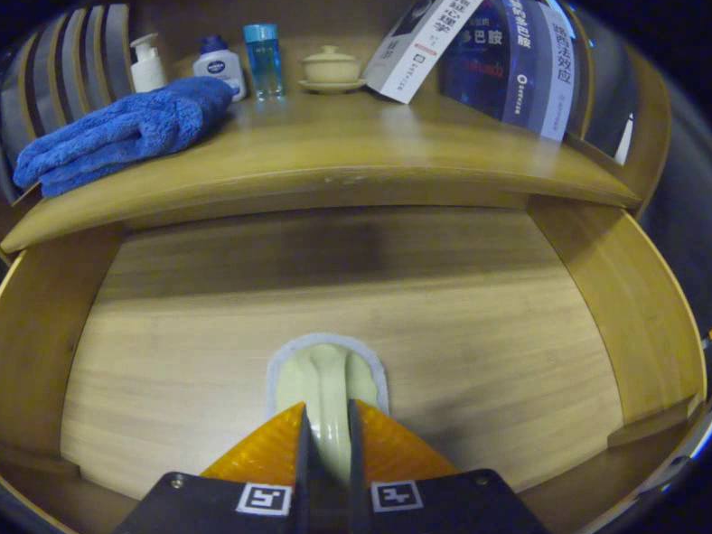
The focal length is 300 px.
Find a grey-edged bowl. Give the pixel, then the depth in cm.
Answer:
(328, 379), 14.3 cm

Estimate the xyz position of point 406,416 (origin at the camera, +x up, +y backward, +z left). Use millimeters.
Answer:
(-101, -153, -32)

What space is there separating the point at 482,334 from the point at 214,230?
0.264 m

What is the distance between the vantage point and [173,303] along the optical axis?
209 mm

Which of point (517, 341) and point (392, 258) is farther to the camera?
point (392, 258)

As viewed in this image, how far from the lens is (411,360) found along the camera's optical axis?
0.180 meters

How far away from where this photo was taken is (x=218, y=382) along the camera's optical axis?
16.4 cm

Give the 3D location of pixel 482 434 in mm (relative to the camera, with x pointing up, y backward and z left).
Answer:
(-114, -142, -81)

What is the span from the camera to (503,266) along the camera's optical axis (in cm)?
24.4

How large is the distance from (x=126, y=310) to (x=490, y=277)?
0.321 meters

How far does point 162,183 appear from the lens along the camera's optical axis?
12.7 centimetres

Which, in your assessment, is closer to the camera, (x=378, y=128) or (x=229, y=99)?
(x=378, y=128)

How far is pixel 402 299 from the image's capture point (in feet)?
0.707

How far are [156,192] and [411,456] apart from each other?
0.177 metres

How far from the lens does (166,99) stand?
0.419 feet

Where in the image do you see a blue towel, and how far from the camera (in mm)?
(126, 132), 127 mm

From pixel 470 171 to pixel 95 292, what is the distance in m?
0.342

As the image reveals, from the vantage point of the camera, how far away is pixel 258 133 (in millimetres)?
178

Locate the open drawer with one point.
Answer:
[43,338]

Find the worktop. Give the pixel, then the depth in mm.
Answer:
[324, 158], 139 mm
